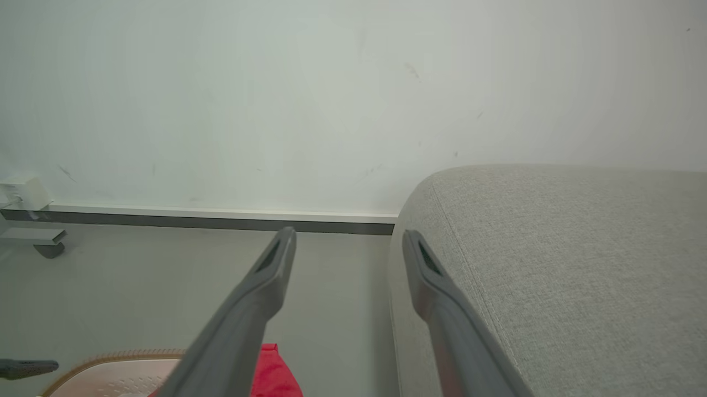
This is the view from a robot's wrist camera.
The camera sees the seat at <552, 265> at a depth of 22.4 centimeters.
The picture puts the spot at pixel <160, 363> at a depth of 35.7 centimeters.
The distance from the camera to the spot at pixel <160, 360> is 35.5 centimeters.
From the lens, the spot at pixel <637, 101> is about 54.9 centimeters away.
